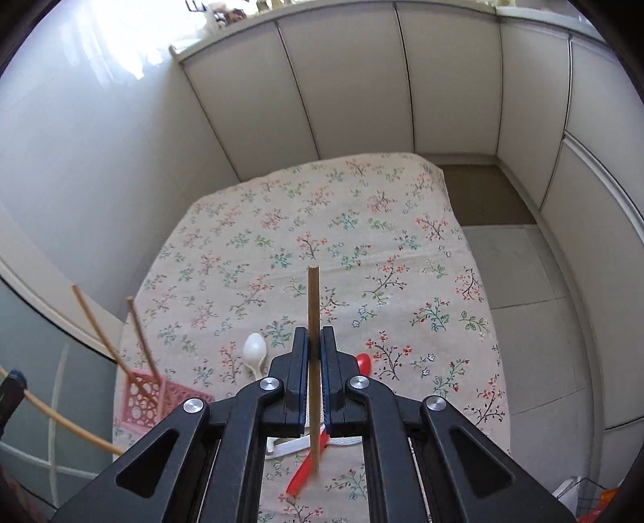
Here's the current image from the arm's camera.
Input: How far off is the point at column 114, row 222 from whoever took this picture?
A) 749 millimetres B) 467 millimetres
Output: B
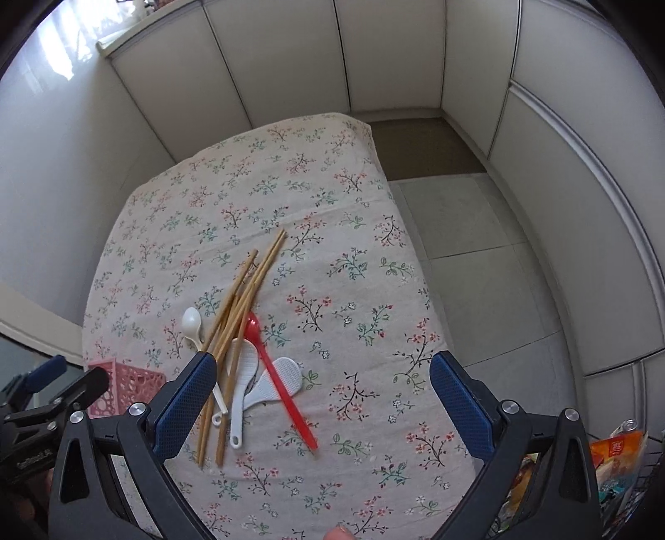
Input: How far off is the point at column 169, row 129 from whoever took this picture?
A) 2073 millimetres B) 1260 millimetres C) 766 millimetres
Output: C
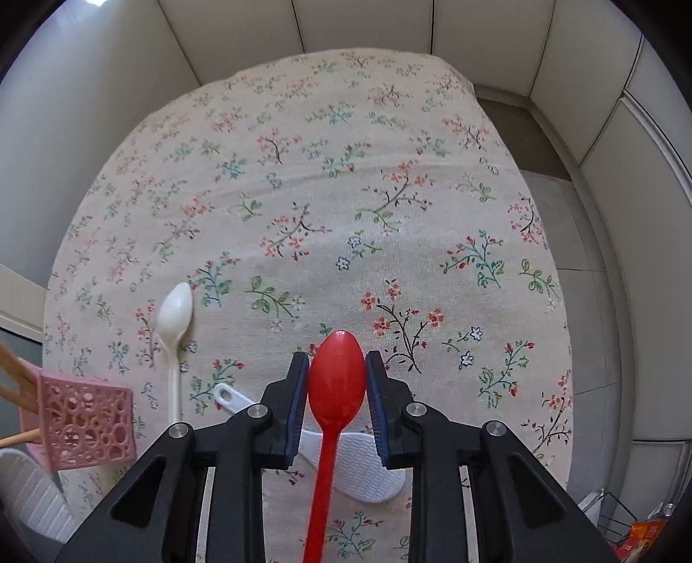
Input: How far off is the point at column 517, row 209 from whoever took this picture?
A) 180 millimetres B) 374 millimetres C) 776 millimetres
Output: A
